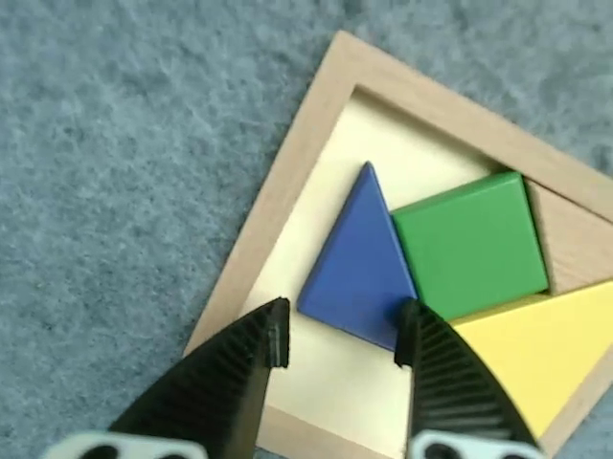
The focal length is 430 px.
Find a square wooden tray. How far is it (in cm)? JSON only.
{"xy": [279, 198], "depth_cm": 11.6}
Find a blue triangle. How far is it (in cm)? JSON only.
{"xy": [358, 266], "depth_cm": 12.1}
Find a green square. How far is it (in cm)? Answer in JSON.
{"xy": [469, 245], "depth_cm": 11.6}
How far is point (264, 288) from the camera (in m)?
0.129
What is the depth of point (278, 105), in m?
0.118
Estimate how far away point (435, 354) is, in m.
0.098
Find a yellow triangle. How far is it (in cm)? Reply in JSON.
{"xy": [521, 350], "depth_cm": 12.6}
